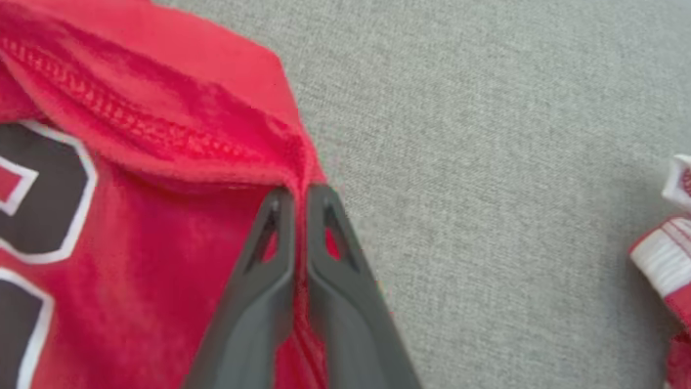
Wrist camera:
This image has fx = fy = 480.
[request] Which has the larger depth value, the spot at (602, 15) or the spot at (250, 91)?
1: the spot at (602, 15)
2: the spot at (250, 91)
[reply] 1
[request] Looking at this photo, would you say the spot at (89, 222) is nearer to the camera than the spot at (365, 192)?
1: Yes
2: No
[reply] 1
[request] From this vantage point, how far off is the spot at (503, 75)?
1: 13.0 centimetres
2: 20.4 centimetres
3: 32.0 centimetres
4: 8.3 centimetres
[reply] 2
